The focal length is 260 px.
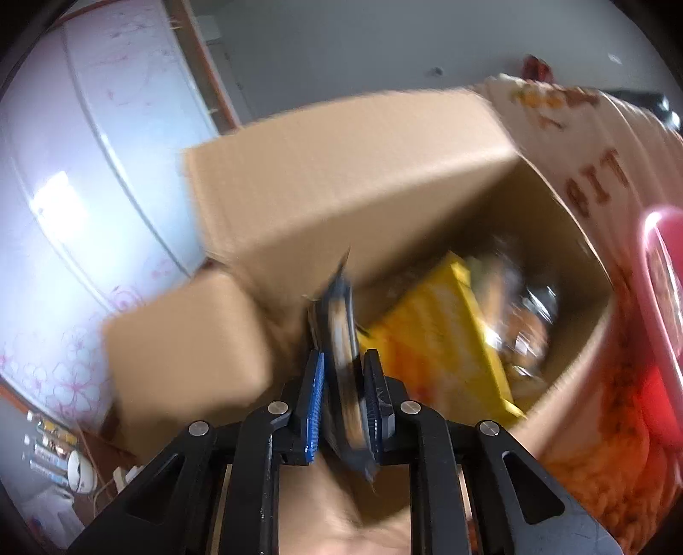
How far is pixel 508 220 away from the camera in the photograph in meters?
0.212

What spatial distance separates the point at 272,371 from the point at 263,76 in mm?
3254

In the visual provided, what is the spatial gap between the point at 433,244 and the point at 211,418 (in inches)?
9.77

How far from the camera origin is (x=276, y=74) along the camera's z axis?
2.092 metres

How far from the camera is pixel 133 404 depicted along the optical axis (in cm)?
8.8

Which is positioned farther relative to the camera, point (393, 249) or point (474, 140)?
point (393, 249)

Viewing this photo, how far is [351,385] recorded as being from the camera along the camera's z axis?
103mm

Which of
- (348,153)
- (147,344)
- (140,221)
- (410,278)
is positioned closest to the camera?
(147,344)

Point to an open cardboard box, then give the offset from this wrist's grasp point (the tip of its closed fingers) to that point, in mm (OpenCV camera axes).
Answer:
(341, 205), offset (-1, -78, 3)

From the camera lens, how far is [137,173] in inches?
42.71

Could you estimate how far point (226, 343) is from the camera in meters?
0.112

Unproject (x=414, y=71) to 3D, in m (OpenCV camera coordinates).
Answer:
(0.638, -1.951, 1.720)

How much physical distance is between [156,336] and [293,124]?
13.7 cm

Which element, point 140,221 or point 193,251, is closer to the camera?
point 140,221

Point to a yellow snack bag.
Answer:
(439,337)

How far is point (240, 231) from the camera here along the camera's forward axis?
122 millimetres

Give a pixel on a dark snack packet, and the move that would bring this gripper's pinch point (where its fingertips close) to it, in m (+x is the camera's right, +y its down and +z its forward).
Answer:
(339, 337), offset (-0.002, -0.013, -0.017)

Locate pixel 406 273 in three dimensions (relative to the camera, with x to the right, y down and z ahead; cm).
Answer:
(7.0, -1.5, 28.7)

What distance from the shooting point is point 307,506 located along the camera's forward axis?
0.297 ft

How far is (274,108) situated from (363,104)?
3.142m
